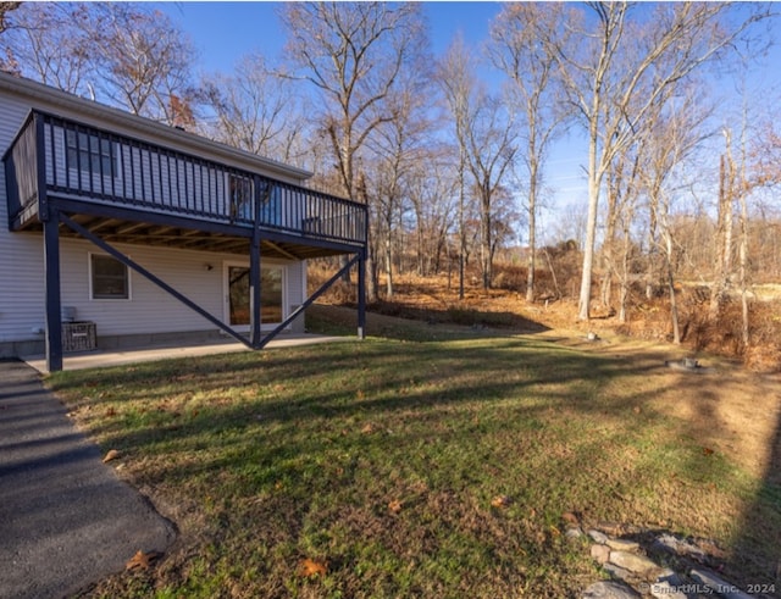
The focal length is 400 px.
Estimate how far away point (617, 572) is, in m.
2.143
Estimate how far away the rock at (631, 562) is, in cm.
220.7
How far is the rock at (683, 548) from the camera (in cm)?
251.4
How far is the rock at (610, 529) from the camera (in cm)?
264.8
